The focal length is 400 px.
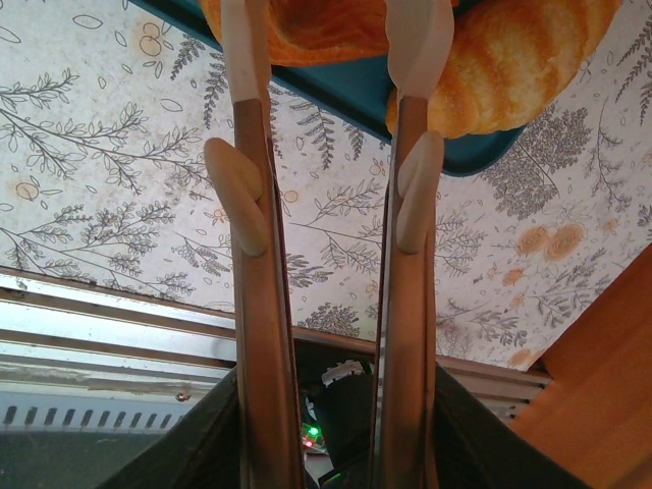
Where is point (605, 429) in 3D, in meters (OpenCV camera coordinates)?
(0.313, 0.204, 0.442)

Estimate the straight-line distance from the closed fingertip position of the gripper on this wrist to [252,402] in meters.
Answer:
0.029

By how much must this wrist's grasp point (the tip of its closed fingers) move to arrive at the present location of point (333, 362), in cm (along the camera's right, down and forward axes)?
(0.3, 6.2, 23.2)

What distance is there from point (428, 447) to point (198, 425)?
0.135ft

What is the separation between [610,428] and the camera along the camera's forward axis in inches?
17.21

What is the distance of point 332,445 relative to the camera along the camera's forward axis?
28.9 cm

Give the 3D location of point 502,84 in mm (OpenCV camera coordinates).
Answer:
(85, -79, 190)

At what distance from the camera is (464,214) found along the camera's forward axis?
0.297m

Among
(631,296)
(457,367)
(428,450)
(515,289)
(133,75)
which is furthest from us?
(631,296)

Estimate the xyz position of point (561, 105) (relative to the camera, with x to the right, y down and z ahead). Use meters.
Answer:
(0.161, -0.098, 0.270)

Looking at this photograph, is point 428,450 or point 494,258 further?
point 494,258

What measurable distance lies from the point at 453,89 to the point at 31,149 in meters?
0.202

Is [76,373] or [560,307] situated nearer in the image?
[76,373]

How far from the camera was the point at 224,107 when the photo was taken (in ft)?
0.657

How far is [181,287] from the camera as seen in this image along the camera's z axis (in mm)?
251

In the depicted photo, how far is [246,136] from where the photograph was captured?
0.092 meters

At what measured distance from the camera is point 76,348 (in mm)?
248

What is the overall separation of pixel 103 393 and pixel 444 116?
28.1 cm

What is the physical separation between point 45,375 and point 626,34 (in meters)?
0.431

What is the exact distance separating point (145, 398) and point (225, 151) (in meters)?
0.266

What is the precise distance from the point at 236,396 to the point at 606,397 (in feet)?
1.714

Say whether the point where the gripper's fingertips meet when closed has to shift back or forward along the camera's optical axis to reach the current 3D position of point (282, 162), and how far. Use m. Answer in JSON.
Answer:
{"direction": "forward", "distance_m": 0.131}

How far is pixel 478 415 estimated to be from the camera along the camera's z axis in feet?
0.211

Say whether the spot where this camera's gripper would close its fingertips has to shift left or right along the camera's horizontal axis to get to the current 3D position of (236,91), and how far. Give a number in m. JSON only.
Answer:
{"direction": "left", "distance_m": 0.024}

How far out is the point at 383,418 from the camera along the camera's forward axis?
7.3 centimetres

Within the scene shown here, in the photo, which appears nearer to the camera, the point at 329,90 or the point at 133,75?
the point at 133,75

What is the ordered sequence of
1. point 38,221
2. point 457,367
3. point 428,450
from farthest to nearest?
point 457,367 → point 38,221 → point 428,450
